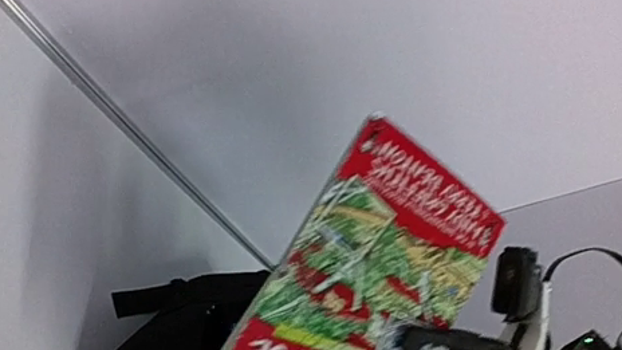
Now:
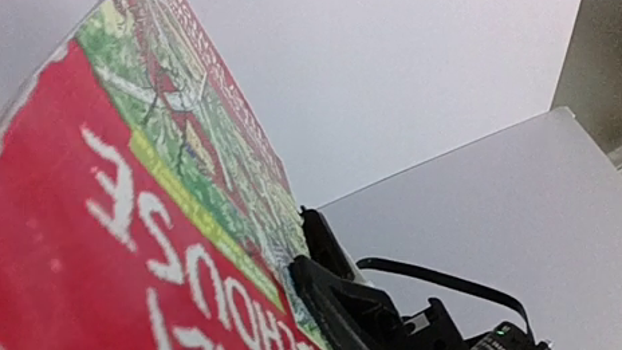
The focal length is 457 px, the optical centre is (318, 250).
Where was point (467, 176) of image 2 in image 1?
[581, 218]
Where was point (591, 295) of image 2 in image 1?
out of view
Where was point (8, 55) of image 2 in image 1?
[206, 95]
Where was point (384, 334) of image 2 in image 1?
out of view
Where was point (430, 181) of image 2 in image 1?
[548, 218]
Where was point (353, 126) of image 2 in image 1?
[484, 167]
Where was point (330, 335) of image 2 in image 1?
out of view
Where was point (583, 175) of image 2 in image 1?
out of view
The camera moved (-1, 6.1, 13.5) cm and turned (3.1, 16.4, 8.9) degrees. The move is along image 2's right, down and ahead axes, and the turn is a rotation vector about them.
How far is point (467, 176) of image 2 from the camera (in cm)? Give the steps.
Same point in image 1: (581, 218)
Lens distortion: too large to triangulate
Depth ~ 85.1 cm
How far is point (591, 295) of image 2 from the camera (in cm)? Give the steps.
Same point in image 1: out of view, so can't triangulate
Depth ~ 71.0 cm
